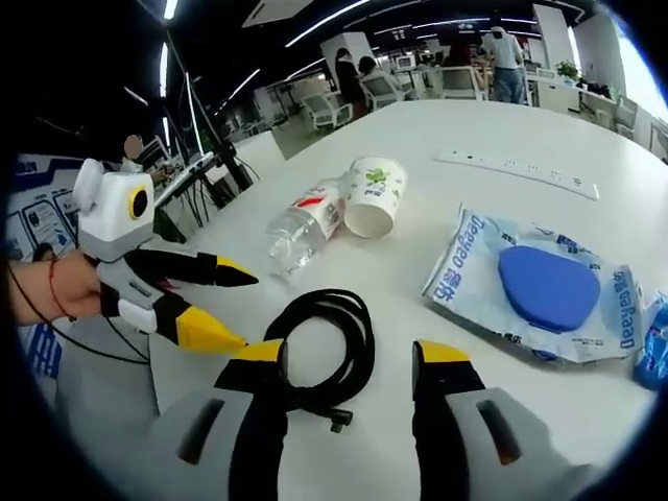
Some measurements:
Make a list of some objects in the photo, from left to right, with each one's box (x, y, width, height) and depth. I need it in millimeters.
1. coiled black cable: [264, 289, 111, 143], 187 mm
2. clear plastic bottle: [267, 180, 75, 98], 230 mm
3. office chair: [302, 93, 51, 37], 2673 mm
4. white paper cup: [344, 157, 63, 81], 221 mm
5. office chair: [361, 75, 48, 36], 2227 mm
6. computer monitor: [396, 54, 19, 16], 2358 mm
7. office chair: [438, 66, 49, 34], 1576 mm

